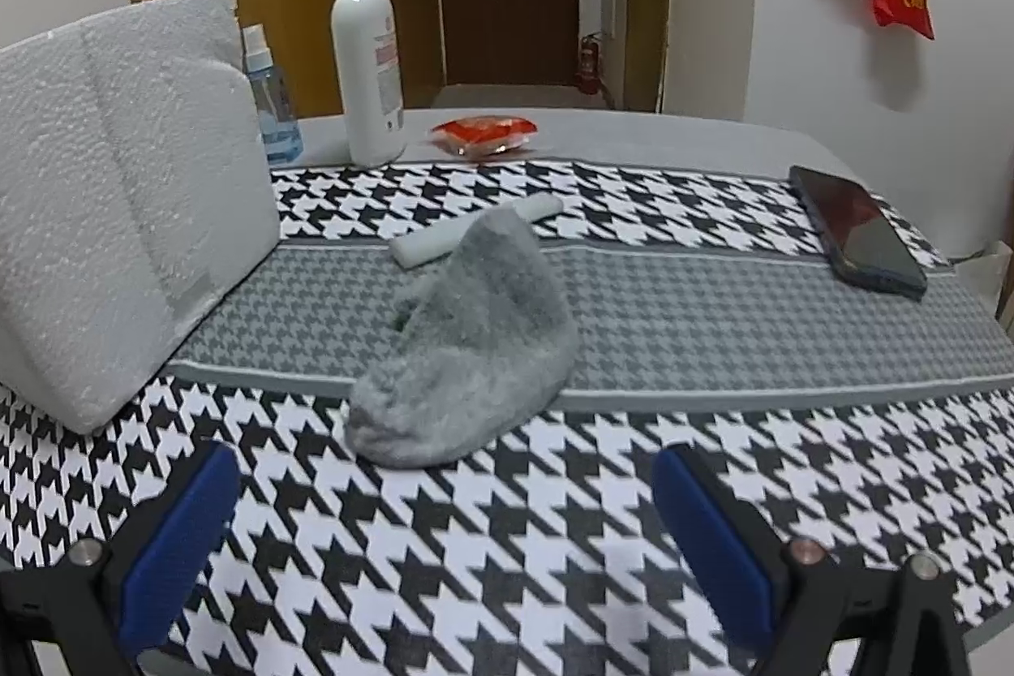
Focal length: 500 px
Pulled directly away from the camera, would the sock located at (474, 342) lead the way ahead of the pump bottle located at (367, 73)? no
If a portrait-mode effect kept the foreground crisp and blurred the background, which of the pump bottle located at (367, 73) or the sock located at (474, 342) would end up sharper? the sock
